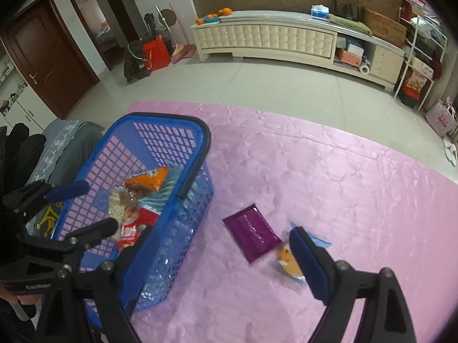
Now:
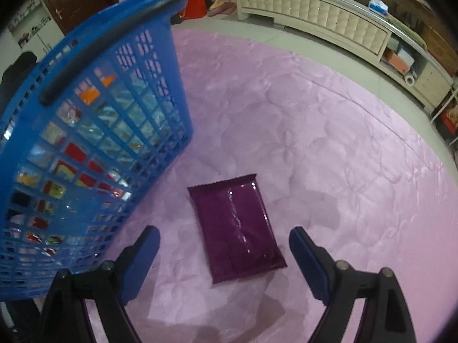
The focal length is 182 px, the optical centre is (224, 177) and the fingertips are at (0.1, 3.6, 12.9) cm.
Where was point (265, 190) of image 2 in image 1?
[261, 210]
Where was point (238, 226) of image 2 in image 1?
[254, 231]
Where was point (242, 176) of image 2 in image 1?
[248, 206]
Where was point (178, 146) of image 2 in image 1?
[209, 199]
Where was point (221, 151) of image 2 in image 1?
[232, 196]
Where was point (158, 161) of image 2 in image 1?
[202, 209]
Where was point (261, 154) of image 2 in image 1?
[255, 192]
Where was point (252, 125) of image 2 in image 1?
[246, 176]
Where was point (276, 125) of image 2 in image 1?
[259, 172]
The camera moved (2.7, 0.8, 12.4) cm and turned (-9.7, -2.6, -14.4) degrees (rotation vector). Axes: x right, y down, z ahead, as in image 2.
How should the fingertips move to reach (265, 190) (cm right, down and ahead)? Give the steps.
In image 1: (261, 210)
Lens distortion: small
Without the rotation = (261, 210) rotated by (9.7, 2.6, 14.4) degrees = (263, 188)
Parallax in x = 263 - 265 = -2 px, too small to triangulate
Depth by eye: about 13.9 cm
Right of the camera = (x - centre x) * depth / focal length = (265 - 224) * 13.9 / 182 = 3.1 cm
Down from the camera = (y - centre y) * depth / focal length = (190 - 177) * 13.9 / 182 = 1.0 cm
Offset = (right, down, depth) - fingertips = (3.1, 1.0, 13.9) - (0.1, 3.6, 12.9) = (3.0, -2.6, 1.0) cm
Between the fingers? no
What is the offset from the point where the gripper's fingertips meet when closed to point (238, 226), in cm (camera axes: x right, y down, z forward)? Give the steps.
In image 1: (254, 231)
Lens distortion: too large to triangulate
Depth by eye: about 12.5 cm
Right of the camera = (x - centre x) * depth / focal length = (238 - 224) * 12.5 / 182 = 1.0 cm
Down from the camera = (y - centre y) * depth / focal length = (226 - 177) * 12.5 / 182 = 3.4 cm
Offset = (right, down, depth) - fingertips = (1.0, 3.4, 12.5) - (0.1, 3.6, 12.9) = (0.9, -0.2, -0.4) cm
Between the fingers? yes
